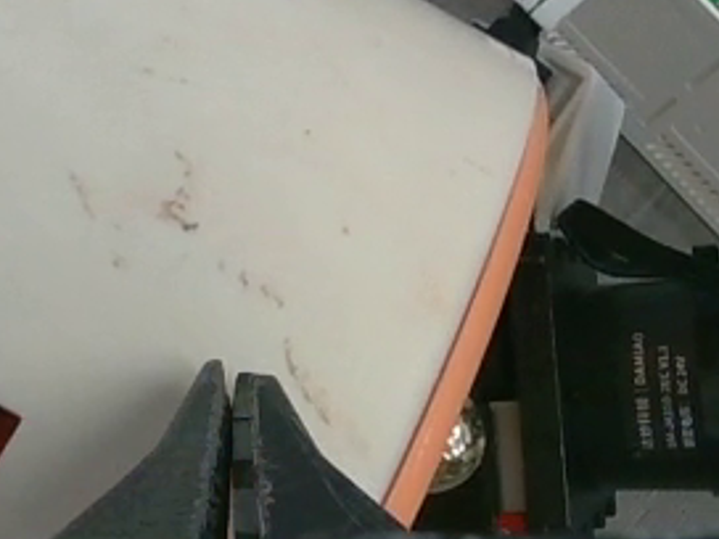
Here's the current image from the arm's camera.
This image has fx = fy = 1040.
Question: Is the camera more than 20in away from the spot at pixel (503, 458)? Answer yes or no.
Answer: No.

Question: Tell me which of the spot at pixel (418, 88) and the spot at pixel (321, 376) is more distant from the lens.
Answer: The spot at pixel (418, 88).

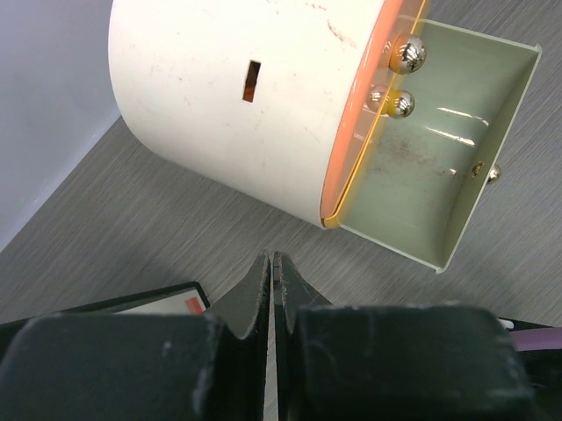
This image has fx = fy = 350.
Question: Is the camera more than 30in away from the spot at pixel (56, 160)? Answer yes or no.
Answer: No.

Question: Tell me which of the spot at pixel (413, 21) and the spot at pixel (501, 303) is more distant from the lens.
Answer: The spot at pixel (501, 303).

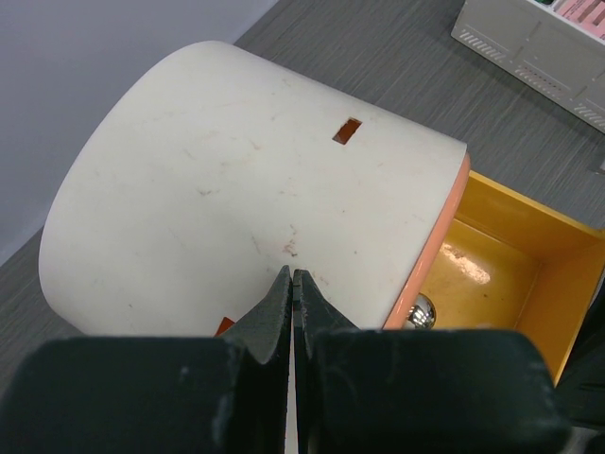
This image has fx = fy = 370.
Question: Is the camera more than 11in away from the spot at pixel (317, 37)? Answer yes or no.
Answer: Yes.

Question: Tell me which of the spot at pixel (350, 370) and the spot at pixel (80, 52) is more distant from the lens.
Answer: The spot at pixel (80, 52).

